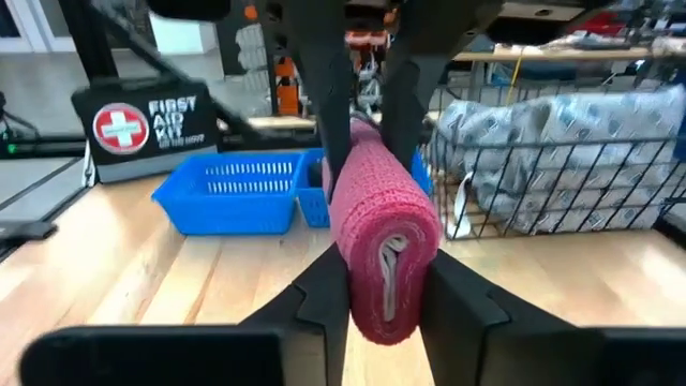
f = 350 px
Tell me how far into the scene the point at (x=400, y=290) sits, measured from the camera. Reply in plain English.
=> The point at (x=400, y=290) lies at roughly 0.089 metres from the camera.
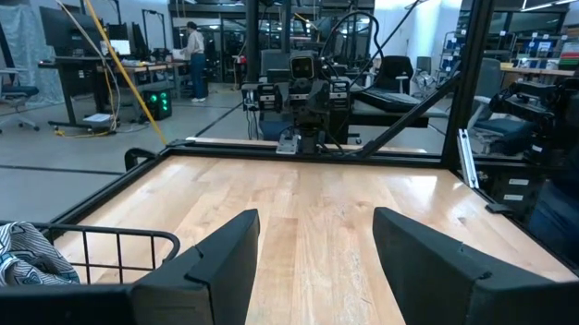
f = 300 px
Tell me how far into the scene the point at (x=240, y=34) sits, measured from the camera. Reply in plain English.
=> The point at (x=240, y=34) lies at roughly 5.103 metres from the camera.
